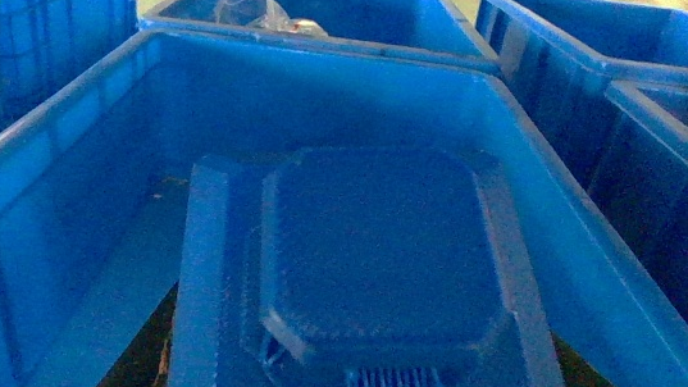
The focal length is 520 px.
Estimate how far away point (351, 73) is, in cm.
47.8
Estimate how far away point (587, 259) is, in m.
0.25
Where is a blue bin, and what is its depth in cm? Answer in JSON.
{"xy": [331, 332], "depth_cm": 5.9}
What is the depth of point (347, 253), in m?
0.07
